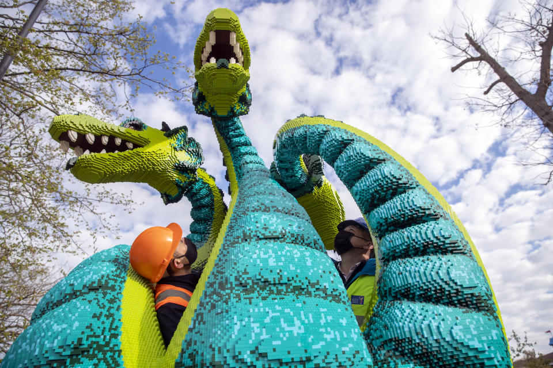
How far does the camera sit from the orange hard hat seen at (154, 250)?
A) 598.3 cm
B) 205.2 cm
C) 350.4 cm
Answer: B)
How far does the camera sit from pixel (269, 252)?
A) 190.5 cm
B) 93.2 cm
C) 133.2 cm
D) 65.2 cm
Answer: A)
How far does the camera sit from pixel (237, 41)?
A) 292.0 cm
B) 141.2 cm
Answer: A)
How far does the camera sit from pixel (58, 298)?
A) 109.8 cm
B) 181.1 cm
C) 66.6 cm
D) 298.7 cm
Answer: B)
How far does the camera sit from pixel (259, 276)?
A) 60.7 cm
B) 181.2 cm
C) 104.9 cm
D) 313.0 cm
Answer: B)
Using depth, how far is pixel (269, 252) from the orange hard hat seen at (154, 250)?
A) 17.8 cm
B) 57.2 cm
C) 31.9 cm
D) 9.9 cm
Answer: B)
